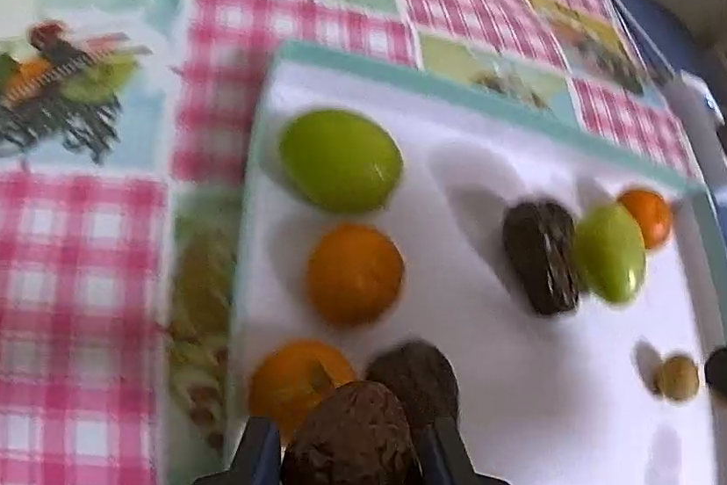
- If the dark fruit at pixel (537, 231) were pushed a little toward the right edge of the frame, would it get farther from the centre?
- yes
- If the camera's view of one object were obstructed by the other after lining them up, which would be doing the obstructing, the green fruit at pixel (342, 160) or the dark brown avocado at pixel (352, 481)?
- the dark brown avocado
- Wedging a spacer between the dark fruit at pixel (537, 231) and the dark brown avocado, should it be placed just left or right of the dark brown avocado in the image?
- right
